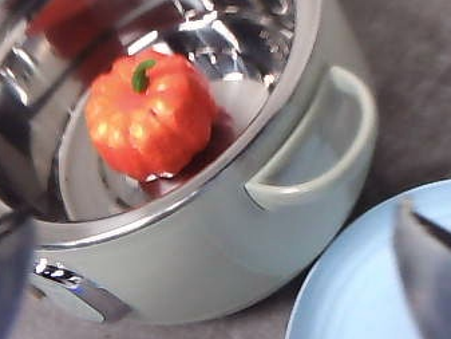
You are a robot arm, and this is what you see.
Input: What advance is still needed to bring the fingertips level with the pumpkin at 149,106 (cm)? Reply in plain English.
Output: Along where the gripper points, the separation between its tips and the pumpkin at 149,106 is 20.1 cm.
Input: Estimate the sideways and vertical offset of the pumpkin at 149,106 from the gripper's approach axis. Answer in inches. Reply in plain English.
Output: To center the pumpkin at 149,106 on the tool axis, the gripper moves 1.4 in to the left and 2.0 in down.
